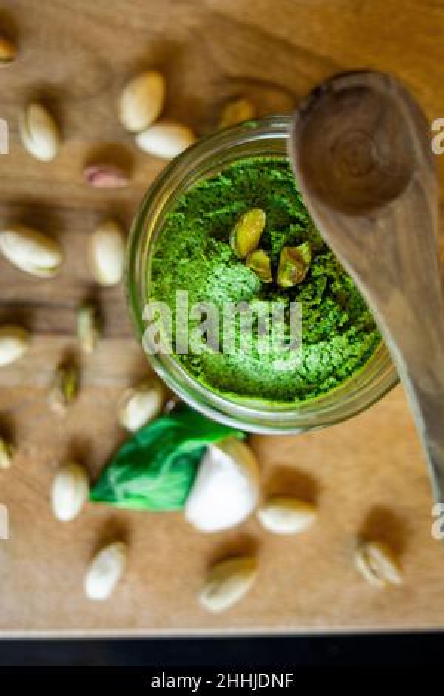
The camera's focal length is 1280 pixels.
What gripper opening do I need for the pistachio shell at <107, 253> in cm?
1.0 centimeters
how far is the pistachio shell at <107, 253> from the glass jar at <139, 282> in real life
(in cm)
3.0 centimeters
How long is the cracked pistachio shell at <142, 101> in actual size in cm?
1.9 centimeters
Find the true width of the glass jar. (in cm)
8.2 centimeters
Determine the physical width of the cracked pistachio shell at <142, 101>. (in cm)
1.3 centimeters
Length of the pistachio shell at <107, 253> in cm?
2.0 centimeters
